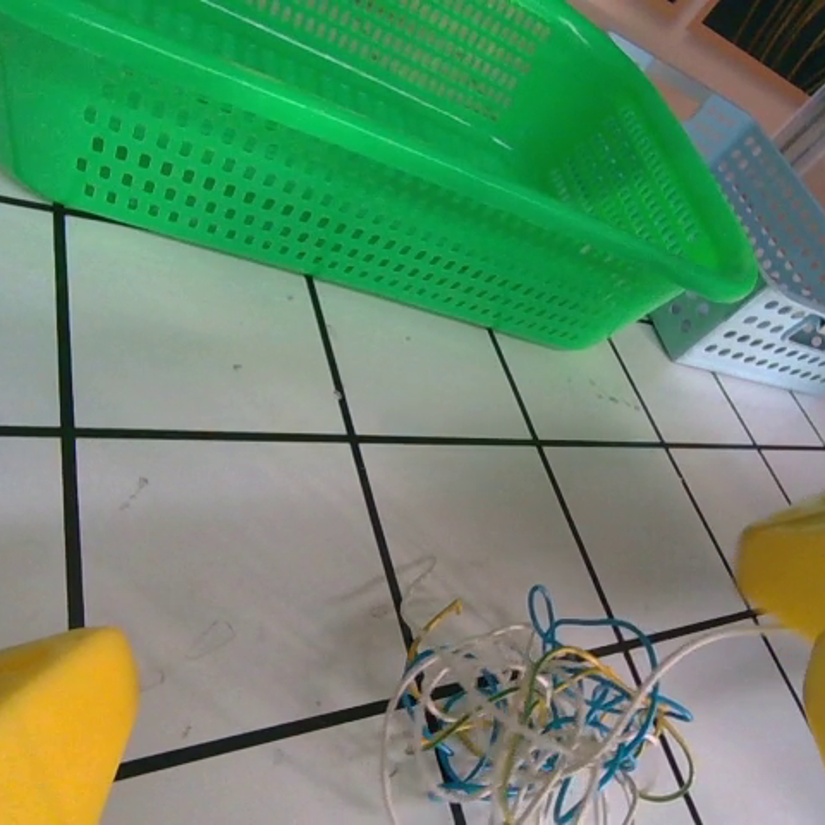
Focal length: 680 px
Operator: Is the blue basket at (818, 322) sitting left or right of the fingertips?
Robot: right
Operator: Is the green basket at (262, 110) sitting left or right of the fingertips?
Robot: left
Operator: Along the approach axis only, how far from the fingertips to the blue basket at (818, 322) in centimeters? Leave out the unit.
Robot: 33.8
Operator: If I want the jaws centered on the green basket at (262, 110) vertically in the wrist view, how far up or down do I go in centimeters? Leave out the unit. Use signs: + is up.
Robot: 6.4
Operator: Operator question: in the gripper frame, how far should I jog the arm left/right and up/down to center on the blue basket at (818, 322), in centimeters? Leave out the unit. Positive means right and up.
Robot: [22.2, -6.3]
